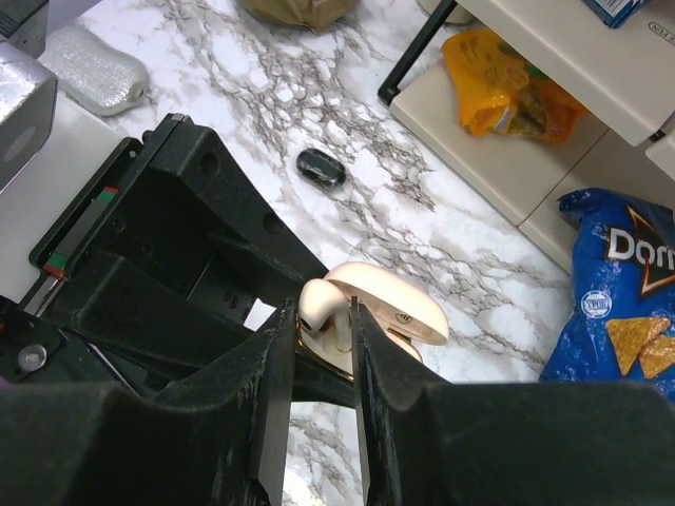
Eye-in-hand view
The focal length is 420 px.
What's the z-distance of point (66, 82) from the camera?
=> Approximately 53.5cm
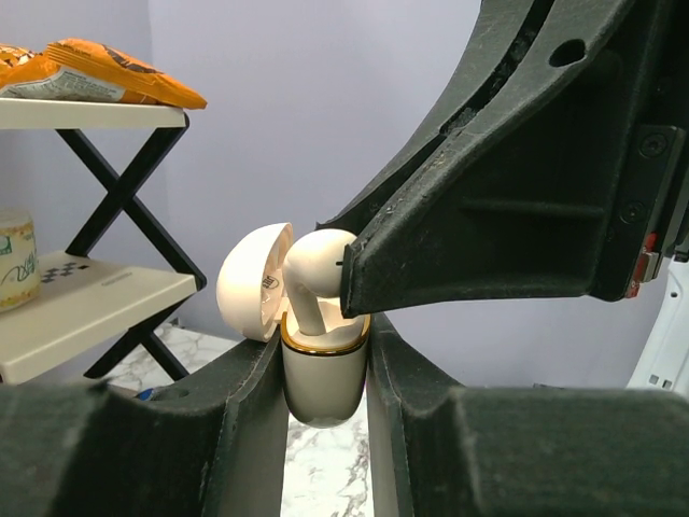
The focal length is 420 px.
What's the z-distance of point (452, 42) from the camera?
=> Approximately 61.5cm
